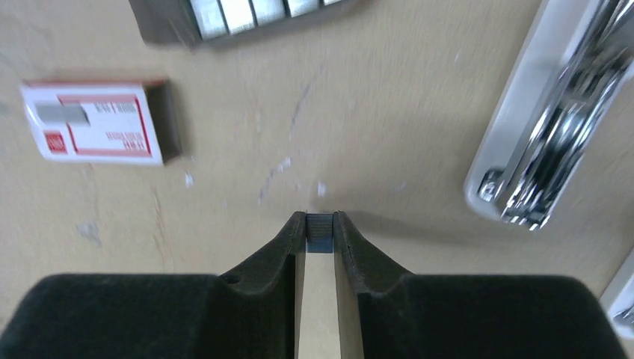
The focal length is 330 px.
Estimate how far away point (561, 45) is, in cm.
11.4
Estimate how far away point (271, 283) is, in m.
0.069
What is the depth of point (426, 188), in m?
0.149
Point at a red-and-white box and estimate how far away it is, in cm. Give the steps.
Location: (102, 121)
Opposite edges: (30, 122), (175, 122)
Apparent size = 175 - 30 = 145 px
True size ≈ 7.0 cm
Depth = focal length · true size / apparent size = 330 · 7.0 / 145 = 15.9 cm
